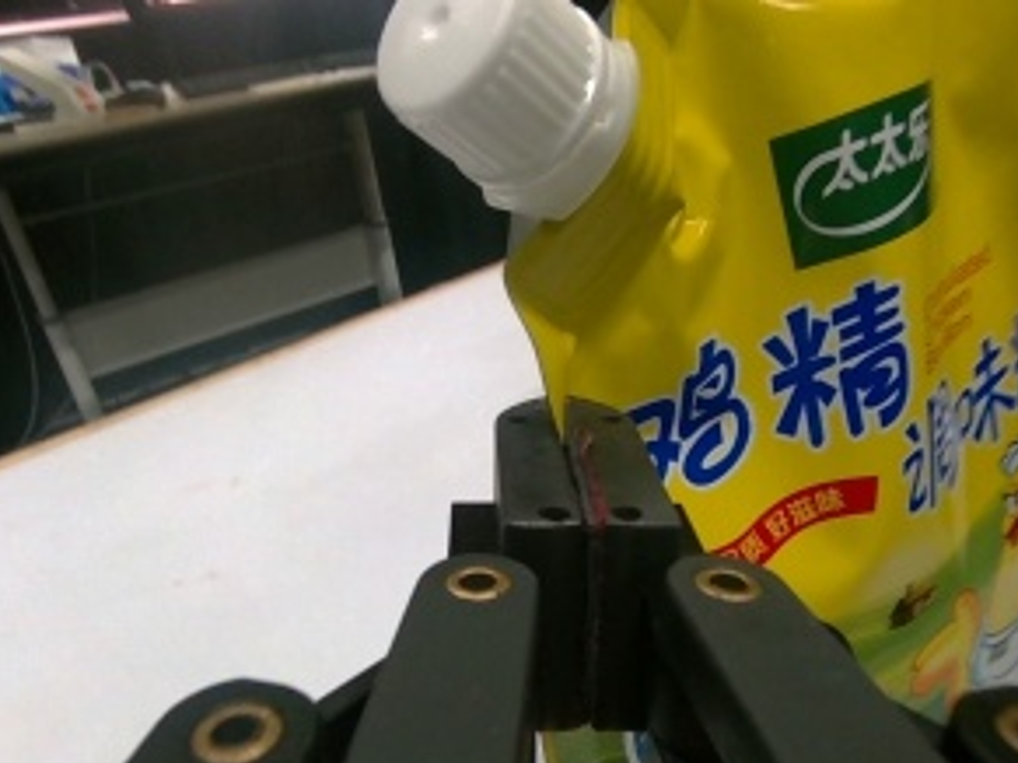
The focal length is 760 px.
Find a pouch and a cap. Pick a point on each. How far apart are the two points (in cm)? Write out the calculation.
Pouch: pixel (862, 351), depth ≈ 10.9 cm
Cap: pixel (502, 96), depth ≈ 8.2 cm
Difference in the image plane ≈ 5.8 cm
Depth difference = 10.9 - 8.2 = 2.7 cm
Total distance = √(difference in the image plane² + depth difference²) = √(5.8² + 2.7²) = 6.4 cm
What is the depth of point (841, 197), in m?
0.116
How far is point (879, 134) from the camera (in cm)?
11.4
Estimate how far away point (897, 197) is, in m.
0.117
